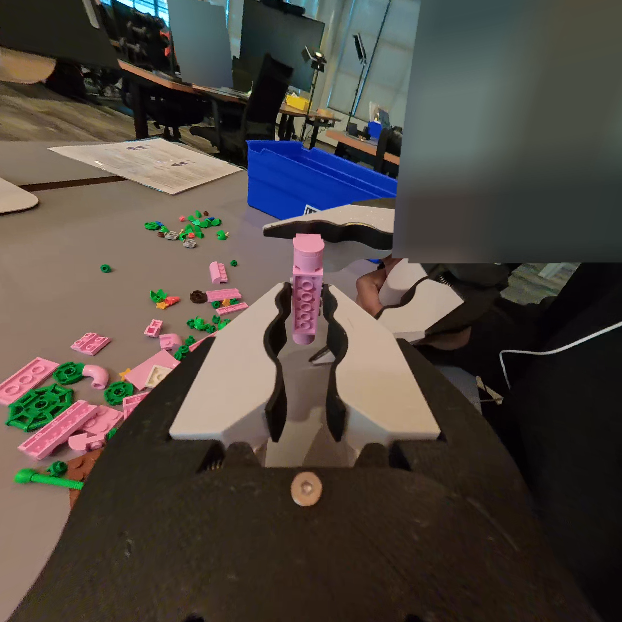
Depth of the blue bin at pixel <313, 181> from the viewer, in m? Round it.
0.41 meters
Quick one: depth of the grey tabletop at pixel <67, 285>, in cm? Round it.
23 centimeters
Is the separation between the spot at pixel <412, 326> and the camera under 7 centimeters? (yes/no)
no
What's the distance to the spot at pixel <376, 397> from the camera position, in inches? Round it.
3 inches
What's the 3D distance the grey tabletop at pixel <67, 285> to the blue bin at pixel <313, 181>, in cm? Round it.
34 centimeters
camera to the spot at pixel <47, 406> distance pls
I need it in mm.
157 millimeters
